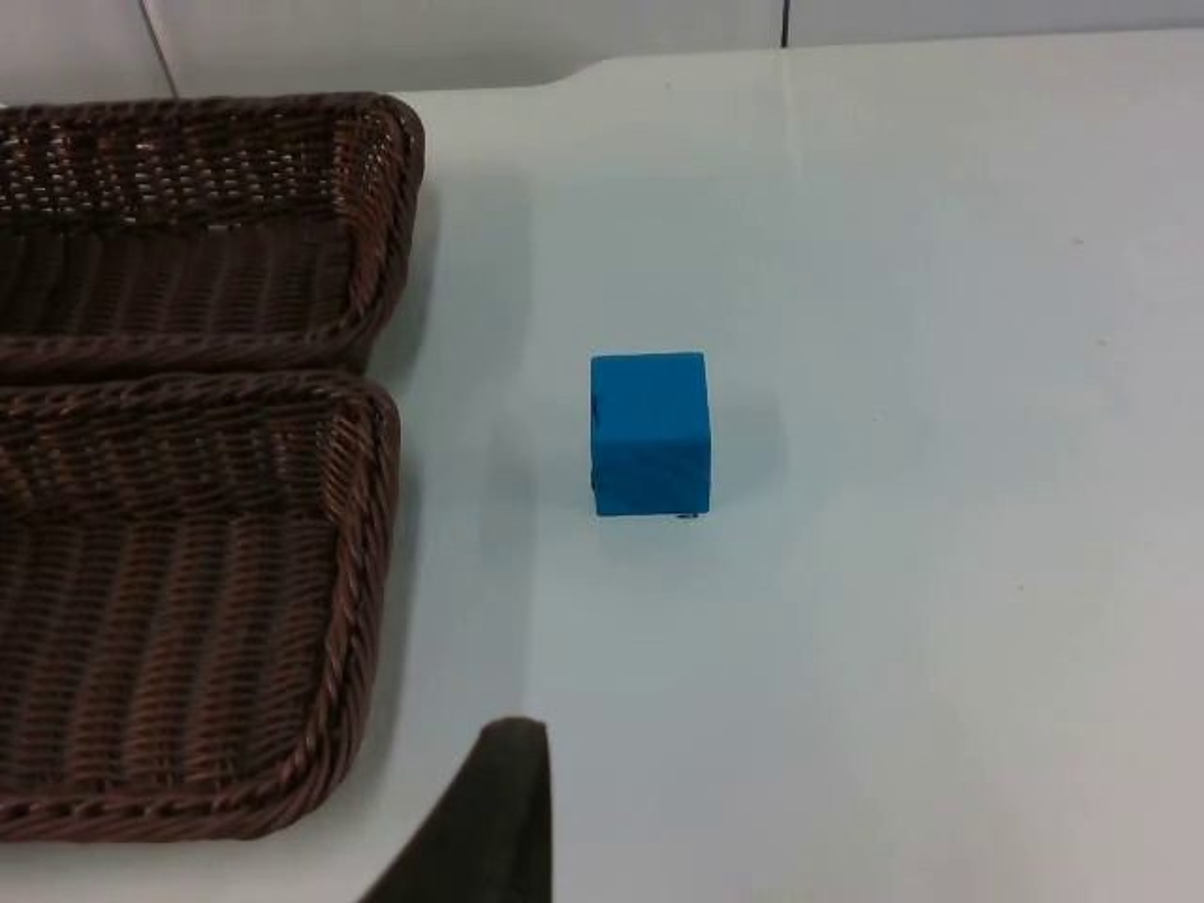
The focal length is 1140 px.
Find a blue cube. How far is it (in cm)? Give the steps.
Pixel: (649, 414)
Opposite edges: (650, 354), (650, 514)
Size in the image = 514 - 354 = 160 px
Physical size: about 6.7 cm
Depth = focal length * physical size / size in the image = 1140 * 6.7 / 160 = 47.7 cm
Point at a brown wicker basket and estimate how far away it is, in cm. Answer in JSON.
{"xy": [198, 522], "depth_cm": 48.6}
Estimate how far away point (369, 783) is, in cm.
41.5
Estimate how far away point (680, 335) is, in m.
0.56
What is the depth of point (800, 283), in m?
0.58
